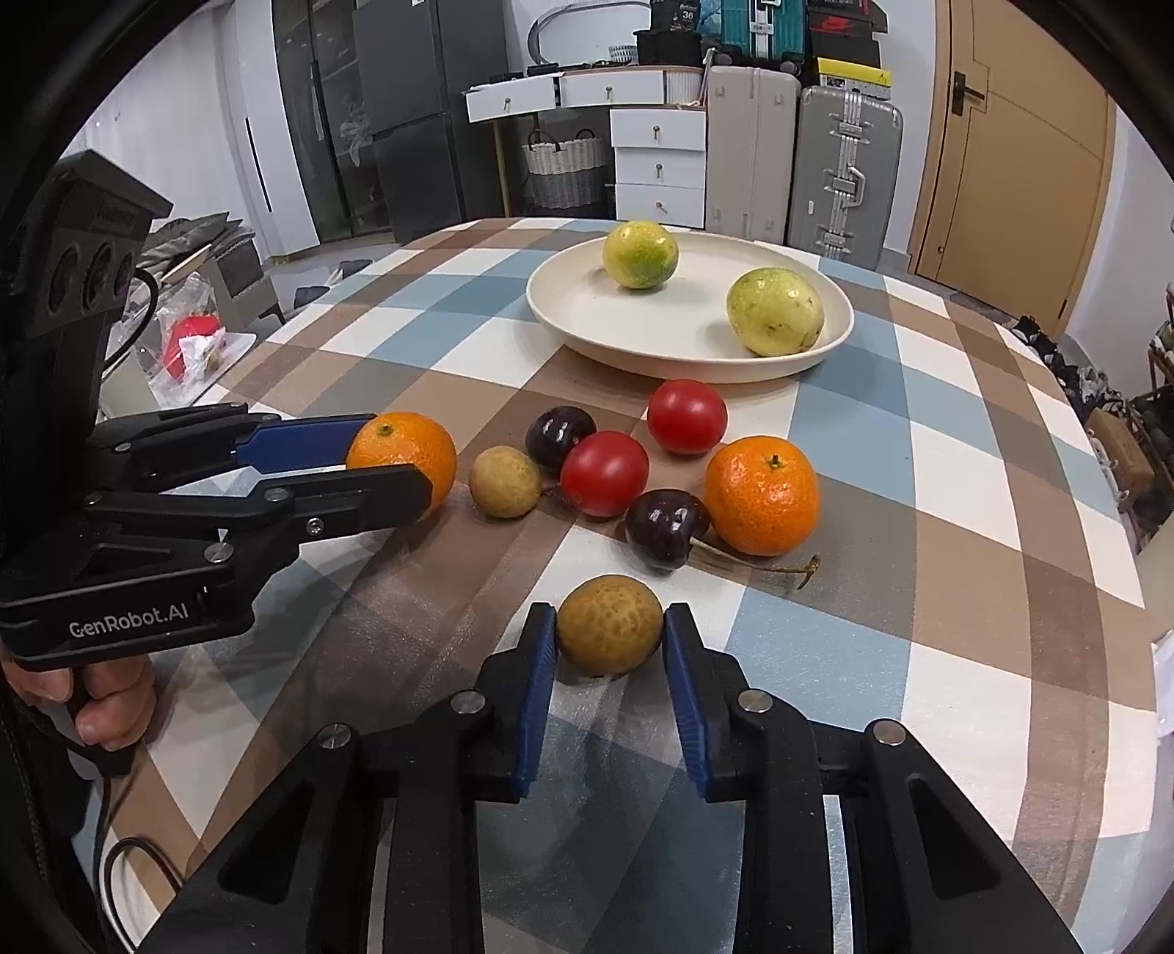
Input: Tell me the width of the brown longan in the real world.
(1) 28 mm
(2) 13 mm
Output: (1)
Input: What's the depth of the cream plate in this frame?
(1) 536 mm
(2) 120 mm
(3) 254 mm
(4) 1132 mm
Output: (3)
